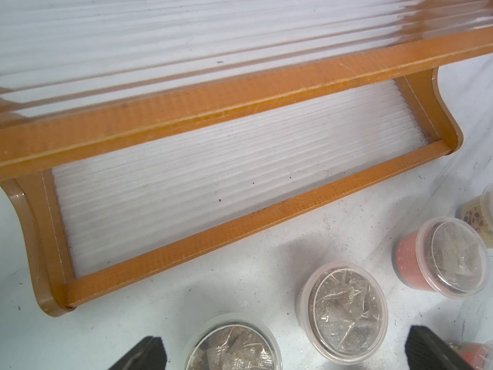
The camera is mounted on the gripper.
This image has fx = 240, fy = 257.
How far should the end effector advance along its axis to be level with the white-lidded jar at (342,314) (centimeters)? 8.6
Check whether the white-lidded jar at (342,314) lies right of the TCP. yes
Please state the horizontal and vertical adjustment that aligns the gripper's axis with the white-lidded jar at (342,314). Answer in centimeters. right by 6.4, down by 8.6
